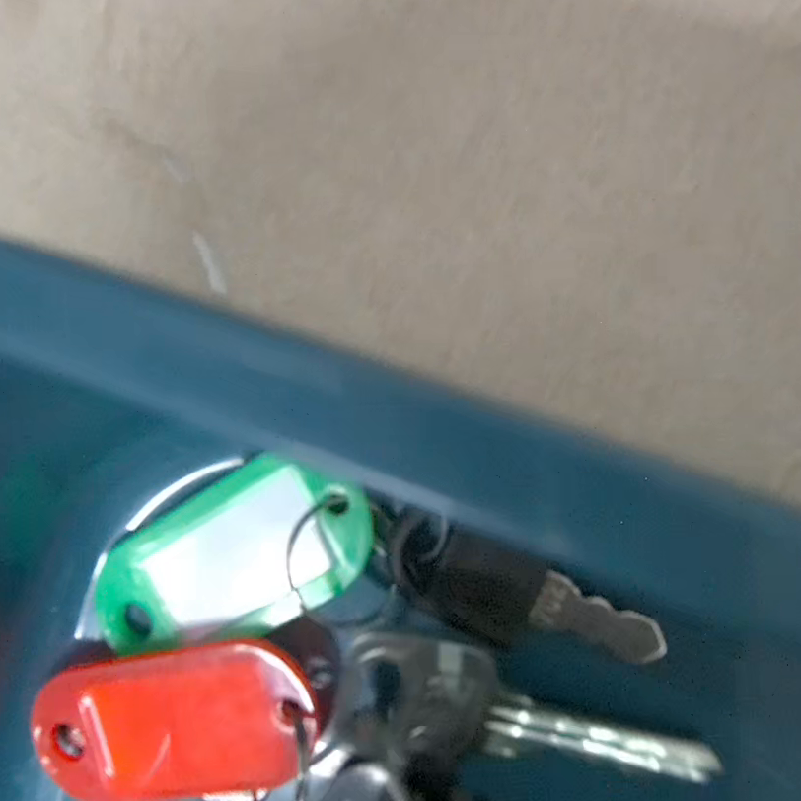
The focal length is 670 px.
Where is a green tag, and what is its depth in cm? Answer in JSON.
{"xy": [236, 547], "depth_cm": 9.9}
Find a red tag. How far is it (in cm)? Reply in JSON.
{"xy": [176, 723], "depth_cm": 10.2}
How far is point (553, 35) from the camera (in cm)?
9.2
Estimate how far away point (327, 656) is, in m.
0.101
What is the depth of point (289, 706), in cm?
9.9
